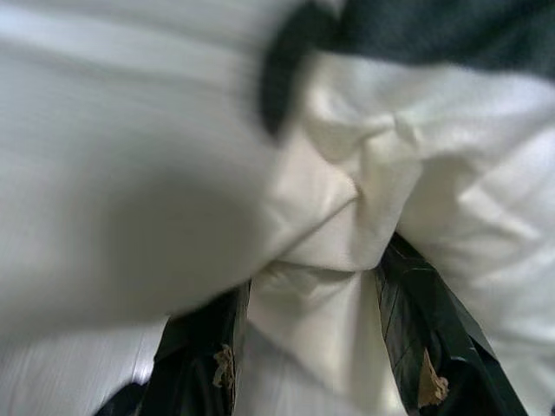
Between pixel 349,359 and pixel 496,370, the greater distance from the camera belongs to pixel 349,359.
The depth of pixel 388,79 is 65 mm.
From pixel 264,355 to pixel 400,61 it is 91 mm.
From where the picture was taken, pixel 492,70 is about 64 mm away.
Relative to the camera, pixel 400,61 sits at a depth of 65 mm.
Weighing pixel 264,355 against pixel 318,112 for camera distance, the nearer is pixel 318,112.
From pixel 496,370 to pixel 492,70 it is 54 mm.
